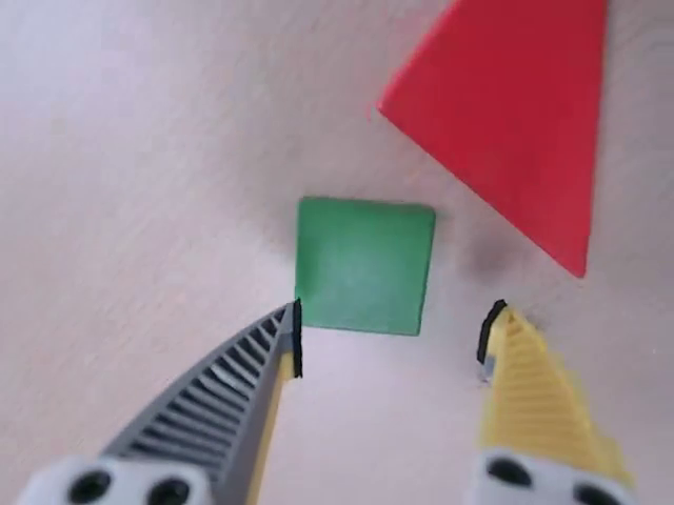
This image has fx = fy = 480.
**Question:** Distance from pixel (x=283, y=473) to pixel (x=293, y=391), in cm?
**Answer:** It's about 3.6 centimetres.

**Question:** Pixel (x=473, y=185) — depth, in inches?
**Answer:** The depth is 4.8 inches.

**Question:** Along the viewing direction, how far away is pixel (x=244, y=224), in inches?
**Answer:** Maybe 5.3 inches.

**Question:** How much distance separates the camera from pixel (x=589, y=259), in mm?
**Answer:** About 129 millimetres from the camera.

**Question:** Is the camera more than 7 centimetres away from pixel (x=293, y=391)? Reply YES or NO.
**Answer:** YES.

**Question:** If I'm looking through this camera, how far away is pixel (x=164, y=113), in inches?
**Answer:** It's 4.9 inches away.

